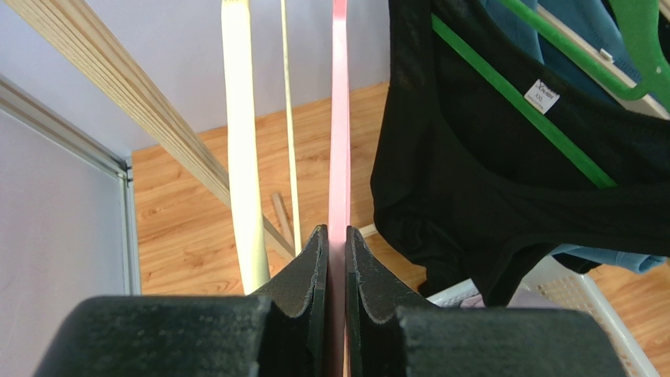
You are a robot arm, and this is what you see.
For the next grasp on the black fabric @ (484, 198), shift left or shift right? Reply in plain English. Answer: Pretty sure it's right.
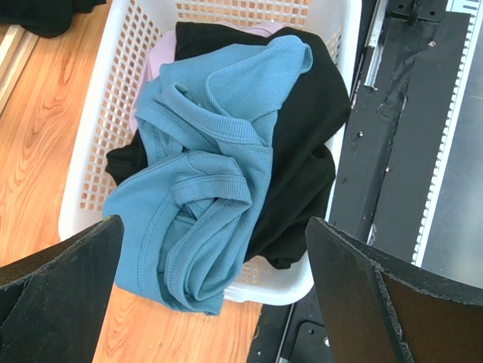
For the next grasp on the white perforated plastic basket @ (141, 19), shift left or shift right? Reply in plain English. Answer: Pretty sure it's left.
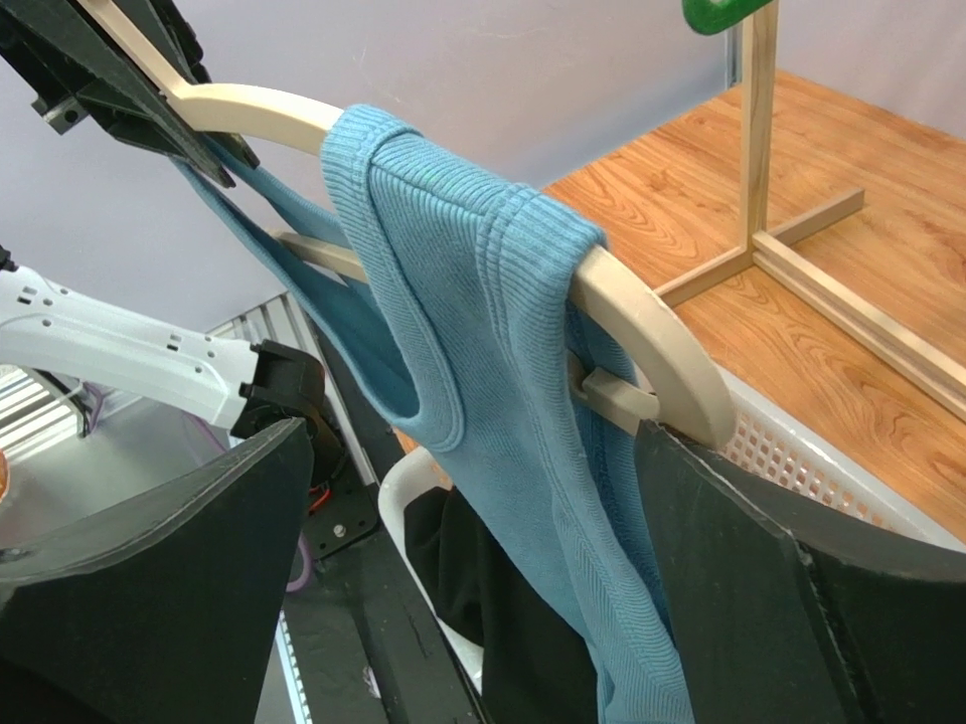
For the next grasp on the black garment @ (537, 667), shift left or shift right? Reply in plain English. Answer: Pretty sure it's right.
